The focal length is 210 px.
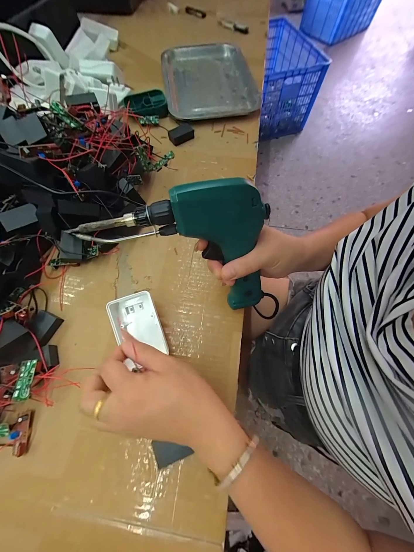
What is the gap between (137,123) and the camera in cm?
45.6

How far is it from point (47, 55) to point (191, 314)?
0.683 metres

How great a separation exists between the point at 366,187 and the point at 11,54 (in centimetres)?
191.9

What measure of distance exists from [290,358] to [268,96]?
1.871 m

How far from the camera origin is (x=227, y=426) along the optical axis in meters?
0.175

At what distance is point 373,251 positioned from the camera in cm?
22.1

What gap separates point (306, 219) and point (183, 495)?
1.471 meters

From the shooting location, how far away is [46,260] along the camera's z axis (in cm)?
33.6

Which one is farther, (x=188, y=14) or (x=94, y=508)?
(x=188, y=14)

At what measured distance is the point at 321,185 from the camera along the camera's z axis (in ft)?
4.874

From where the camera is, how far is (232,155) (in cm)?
44.2

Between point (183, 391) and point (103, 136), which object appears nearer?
point (183, 391)

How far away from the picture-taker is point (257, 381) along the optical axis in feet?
1.477

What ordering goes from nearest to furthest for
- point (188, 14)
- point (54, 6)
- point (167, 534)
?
1. point (167, 534)
2. point (54, 6)
3. point (188, 14)

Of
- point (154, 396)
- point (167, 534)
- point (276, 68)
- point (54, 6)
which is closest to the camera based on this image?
point (154, 396)

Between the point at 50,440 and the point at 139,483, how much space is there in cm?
11.8

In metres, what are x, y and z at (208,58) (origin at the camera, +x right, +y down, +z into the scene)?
(0.006, -0.635, 0.606)

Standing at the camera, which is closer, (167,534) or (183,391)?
(183,391)

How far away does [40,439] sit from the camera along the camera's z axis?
0.247m

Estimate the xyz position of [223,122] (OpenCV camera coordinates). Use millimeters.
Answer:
(37, -342, 463)

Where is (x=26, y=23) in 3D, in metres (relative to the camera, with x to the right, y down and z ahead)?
(-0.424, -0.592, 0.488)

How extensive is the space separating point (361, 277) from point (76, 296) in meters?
0.380

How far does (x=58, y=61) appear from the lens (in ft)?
1.683
